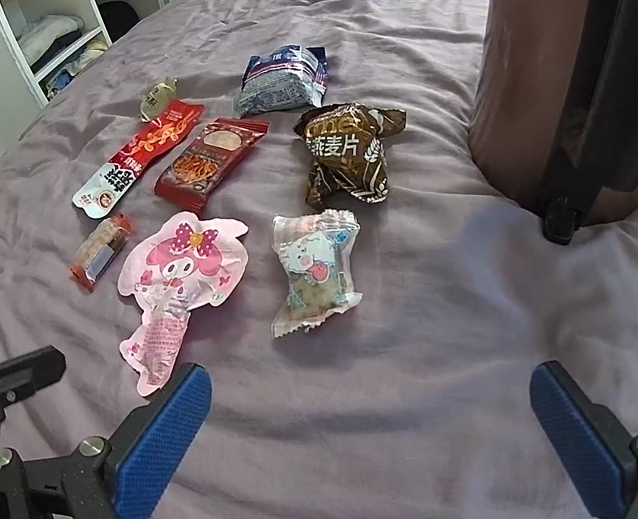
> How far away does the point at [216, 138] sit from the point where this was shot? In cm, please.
27.2 centimeters from the camera.
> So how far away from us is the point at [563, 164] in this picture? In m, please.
I'd say 0.166 meters.
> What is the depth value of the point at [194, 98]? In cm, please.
It's 34.2 centimeters away.
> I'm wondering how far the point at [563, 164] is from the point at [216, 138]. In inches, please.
Roughly 9.3 inches.
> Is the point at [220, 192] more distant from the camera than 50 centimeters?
No
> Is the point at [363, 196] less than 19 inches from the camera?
Yes
